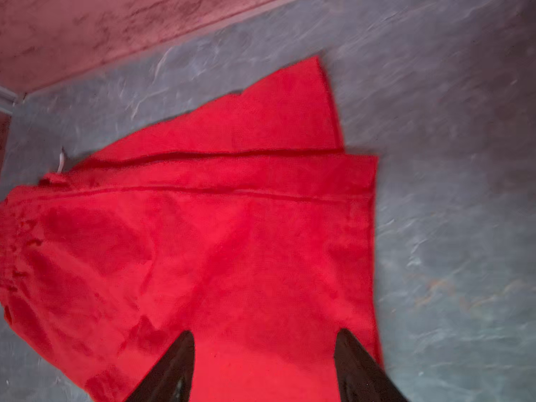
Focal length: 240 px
depth at the red fabric at column 205, row 229: 26.5 centimeters
hand lateral shift for the red fabric at column 205, row 229: left by 6.0 centimeters
